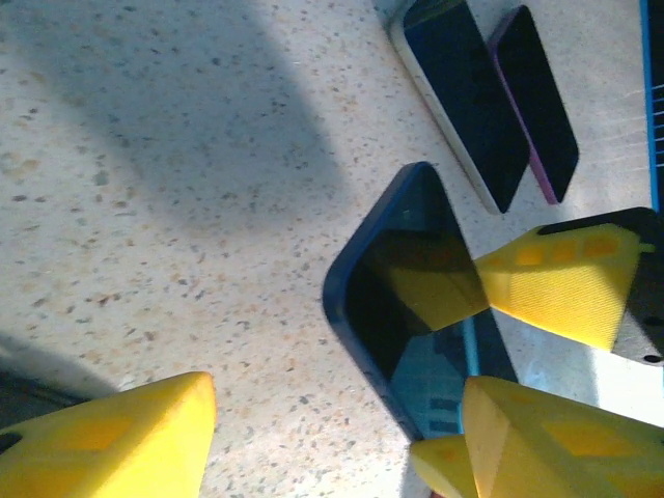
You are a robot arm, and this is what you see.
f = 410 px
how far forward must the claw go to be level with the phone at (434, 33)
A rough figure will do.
19 cm more.
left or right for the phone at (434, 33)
Right, judging by the image.
